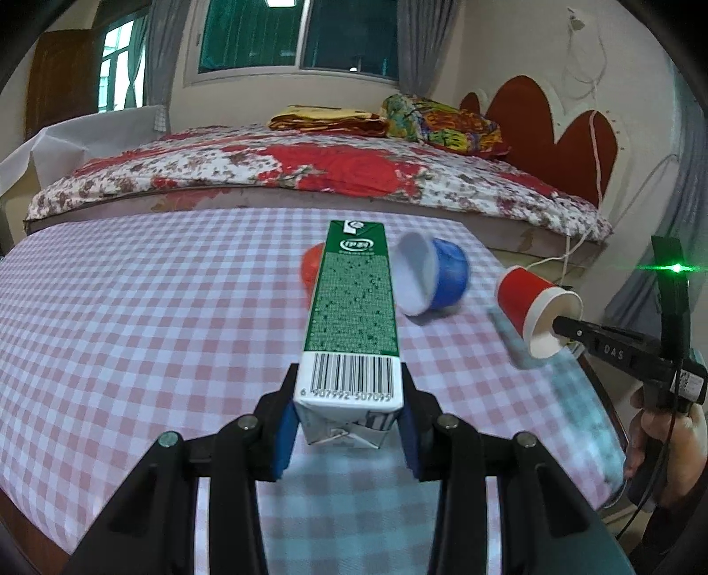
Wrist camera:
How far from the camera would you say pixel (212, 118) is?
58.6 in.

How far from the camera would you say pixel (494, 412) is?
7.4 in.

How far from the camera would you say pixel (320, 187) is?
18.7 in.

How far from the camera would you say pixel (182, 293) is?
10.4 in.

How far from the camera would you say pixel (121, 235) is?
13.6 in.

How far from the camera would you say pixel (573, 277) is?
29.3 in.

